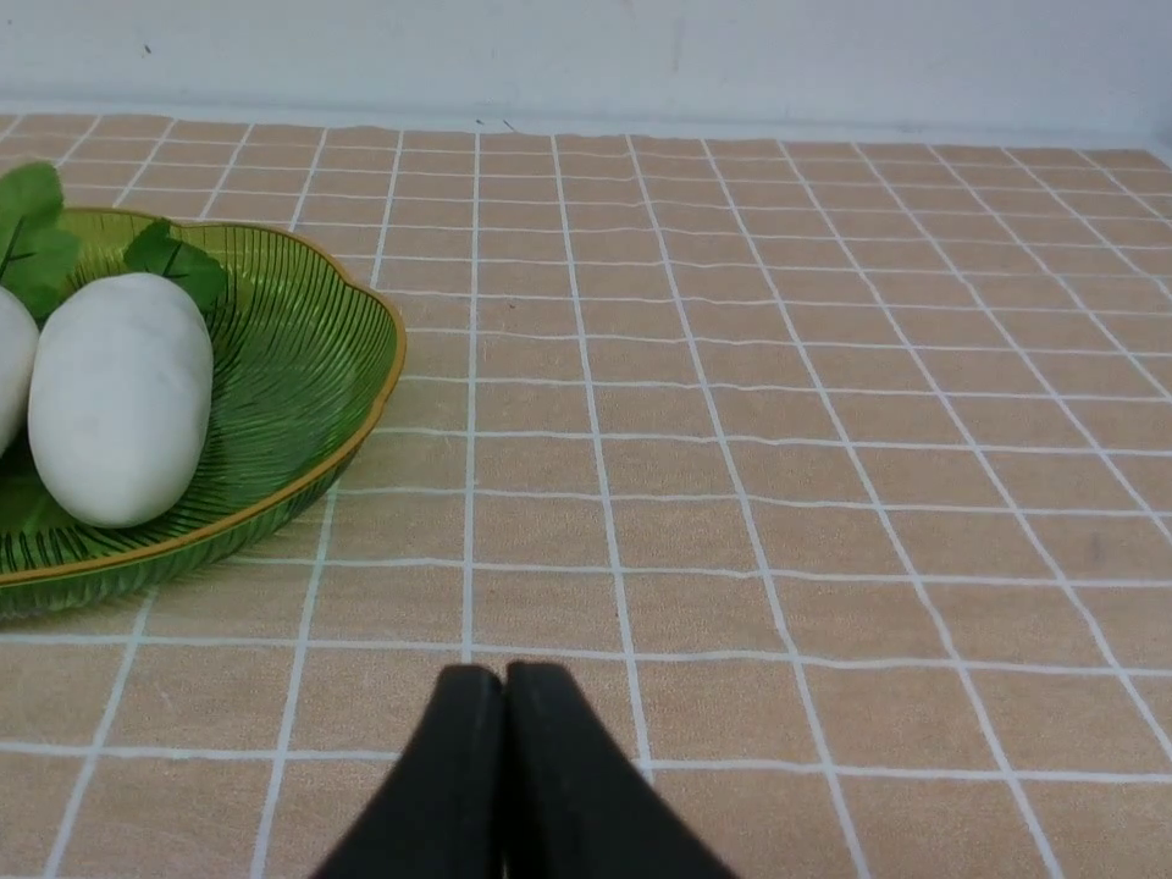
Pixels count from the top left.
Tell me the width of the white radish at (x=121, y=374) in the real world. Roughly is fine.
57 mm

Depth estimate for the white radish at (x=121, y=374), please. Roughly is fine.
359 mm

